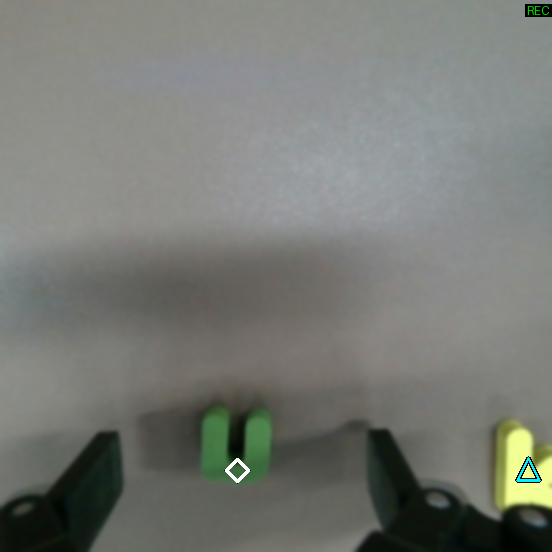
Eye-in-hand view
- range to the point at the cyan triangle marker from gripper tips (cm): 9.8
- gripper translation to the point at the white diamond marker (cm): left 0.2, then down 0.3, then back 1.6
